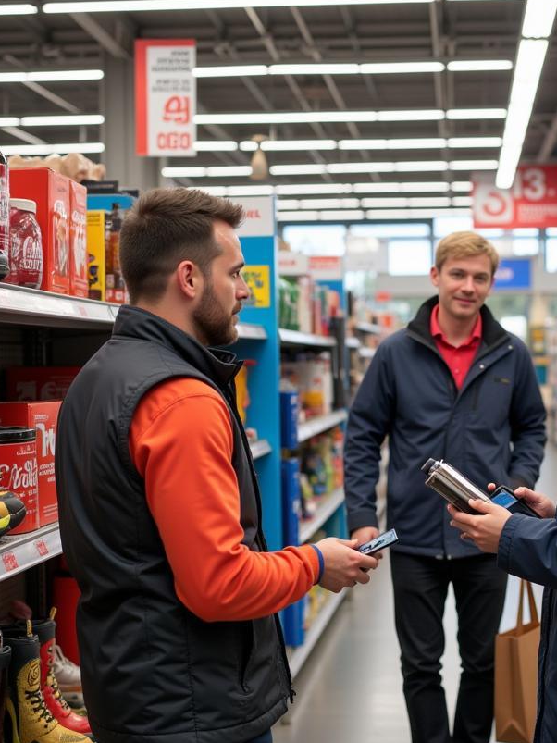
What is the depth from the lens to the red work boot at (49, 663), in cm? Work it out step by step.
Edge pixels: (37, 620), (72, 731)
True size parallel to the image plane ≈ 29.4 cm
Size in pixels = √((72 − 37)² + (731 − 620)²) = 116 px
Focal length ≈ 1000 px
Distance from the camera = focal length × true size ÷ size in pixels = 1000 × 29.4 ÷ 116 = 253.4 cm
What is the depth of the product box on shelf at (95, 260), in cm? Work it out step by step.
Edge pixels: (95, 209), (95, 299)
True size parallel to the image plane ≈ 24.5 cm
Size in pixels = 299 − 209 = 90 px
Distance from the camera = focal length × true size ÷ size in pixels = 1000 × 24.5 ÷ 90 = 272.2 cm
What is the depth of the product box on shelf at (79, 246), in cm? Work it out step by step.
Edge pixels: (77, 182), (79, 297)
True size parallel to the image plane ≈ 29.5 cm
Size in pixels = √((79 − 77)² + (297 − 182)²) = 115 px
Distance from the camera = focal length × true size ÷ size in pixels = 1000 × 29.5 ÷ 115 = 256.5 cm
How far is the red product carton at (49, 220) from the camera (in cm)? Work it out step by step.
Edge pixels: (42, 168), (42, 289)
True size parallel to the image plane ≈ 29.1 cm
Size in pixels = 289 − 168 = 121 px
Distance from the camera = focal length × true size ÷ size in pixels = 1000 × 29.1 ÷ 121 = 240.5 cm
